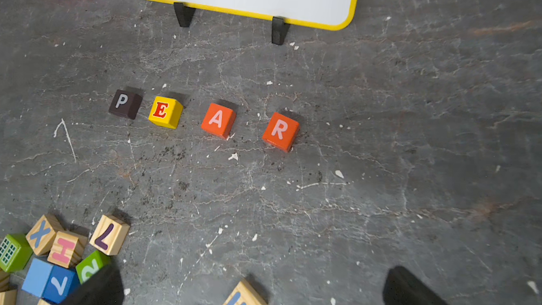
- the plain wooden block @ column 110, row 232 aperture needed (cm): 3
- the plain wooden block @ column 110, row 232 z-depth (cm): 29
